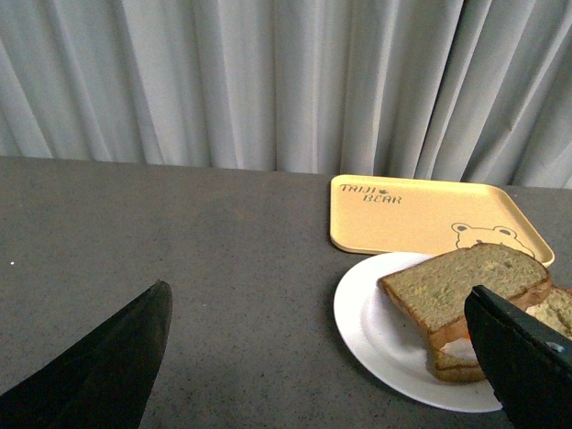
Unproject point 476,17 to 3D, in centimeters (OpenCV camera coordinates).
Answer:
(27.7, -28.6, 53.2)

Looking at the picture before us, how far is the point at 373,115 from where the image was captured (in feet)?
2.126

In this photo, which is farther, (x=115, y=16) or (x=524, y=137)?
(x=524, y=137)

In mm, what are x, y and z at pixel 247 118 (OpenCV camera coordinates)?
(-73, -180, 690)

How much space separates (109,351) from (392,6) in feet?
2.023

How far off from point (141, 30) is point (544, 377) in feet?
2.215

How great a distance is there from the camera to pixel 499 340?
0.282 ft

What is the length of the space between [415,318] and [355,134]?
0.409 metres

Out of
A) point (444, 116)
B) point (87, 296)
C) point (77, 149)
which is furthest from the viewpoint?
point (77, 149)

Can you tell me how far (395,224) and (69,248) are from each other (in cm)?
48.8

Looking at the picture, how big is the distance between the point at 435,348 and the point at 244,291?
220mm

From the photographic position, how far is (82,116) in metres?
0.700

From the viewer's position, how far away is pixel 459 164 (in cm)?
69.0

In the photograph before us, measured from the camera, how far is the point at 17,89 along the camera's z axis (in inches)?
26.85

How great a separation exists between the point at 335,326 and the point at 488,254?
189 millimetres

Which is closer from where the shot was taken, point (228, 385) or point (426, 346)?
point (228, 385)

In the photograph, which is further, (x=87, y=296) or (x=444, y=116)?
(x=444, y=116)

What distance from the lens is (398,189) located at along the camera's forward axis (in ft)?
2.250

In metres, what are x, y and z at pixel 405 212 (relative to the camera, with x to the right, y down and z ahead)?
(0.199, -0.004, 0.611)

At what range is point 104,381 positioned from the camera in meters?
0.069

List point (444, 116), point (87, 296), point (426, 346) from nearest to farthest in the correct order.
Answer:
point (426, 346) → point (87, 296) → point (444, 116)

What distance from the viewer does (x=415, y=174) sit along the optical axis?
0.717m

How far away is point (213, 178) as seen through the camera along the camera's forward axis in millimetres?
722
